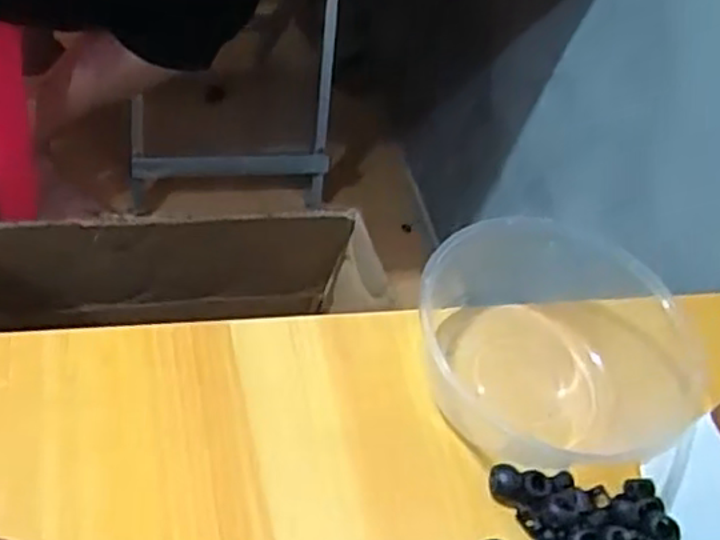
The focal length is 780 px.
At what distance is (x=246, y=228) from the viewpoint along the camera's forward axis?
779mm

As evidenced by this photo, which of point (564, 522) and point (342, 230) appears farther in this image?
point (342, 230)

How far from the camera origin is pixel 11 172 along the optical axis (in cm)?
99.5

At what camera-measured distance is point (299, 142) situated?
1297 mm

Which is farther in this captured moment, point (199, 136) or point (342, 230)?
point (199, 136)

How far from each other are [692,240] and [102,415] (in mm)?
542

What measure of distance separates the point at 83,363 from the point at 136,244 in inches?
14.61

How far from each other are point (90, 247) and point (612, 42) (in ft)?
1.789

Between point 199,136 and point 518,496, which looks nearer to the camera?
point 518,496

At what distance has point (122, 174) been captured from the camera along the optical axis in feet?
3.463

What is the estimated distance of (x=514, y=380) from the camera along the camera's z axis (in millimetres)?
453

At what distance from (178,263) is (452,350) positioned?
41.8 centimetres

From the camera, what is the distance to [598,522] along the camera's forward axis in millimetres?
402

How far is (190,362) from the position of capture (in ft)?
1.312

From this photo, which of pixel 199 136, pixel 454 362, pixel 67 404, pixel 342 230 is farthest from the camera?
pixel 199 136

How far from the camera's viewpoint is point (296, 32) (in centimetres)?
123.7

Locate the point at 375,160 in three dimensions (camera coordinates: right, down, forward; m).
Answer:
(0.018, -0.173, 1.268)

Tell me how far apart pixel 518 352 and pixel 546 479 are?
3.22 inches

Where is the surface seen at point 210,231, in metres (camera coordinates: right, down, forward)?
(-0.150, -0.038, 0.761)

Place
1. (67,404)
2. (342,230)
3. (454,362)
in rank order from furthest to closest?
1. (342,230)
2. (454,362)
3. (67,404)

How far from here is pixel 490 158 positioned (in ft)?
3.779

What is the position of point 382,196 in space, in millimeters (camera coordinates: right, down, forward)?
(29, -117, 1286)

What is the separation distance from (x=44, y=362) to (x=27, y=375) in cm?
1.1
